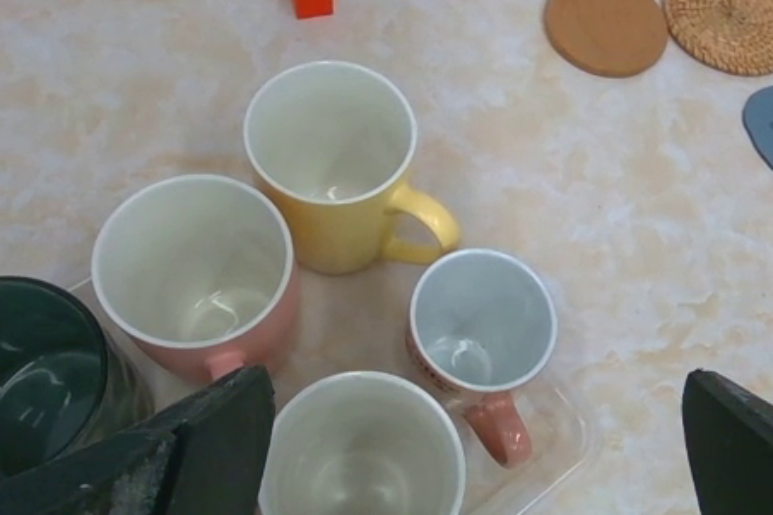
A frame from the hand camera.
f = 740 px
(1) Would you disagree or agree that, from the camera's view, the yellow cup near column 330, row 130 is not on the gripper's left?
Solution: disagree
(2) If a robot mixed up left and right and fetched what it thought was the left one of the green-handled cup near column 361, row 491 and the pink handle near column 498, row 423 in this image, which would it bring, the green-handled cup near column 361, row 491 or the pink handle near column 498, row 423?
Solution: the pink handle
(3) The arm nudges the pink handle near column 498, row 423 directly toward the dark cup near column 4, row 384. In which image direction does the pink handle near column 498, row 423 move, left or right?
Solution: left
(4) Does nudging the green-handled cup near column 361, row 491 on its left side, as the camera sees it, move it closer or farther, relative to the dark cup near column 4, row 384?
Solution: farther
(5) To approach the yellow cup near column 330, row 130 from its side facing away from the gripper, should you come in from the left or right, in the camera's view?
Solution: left
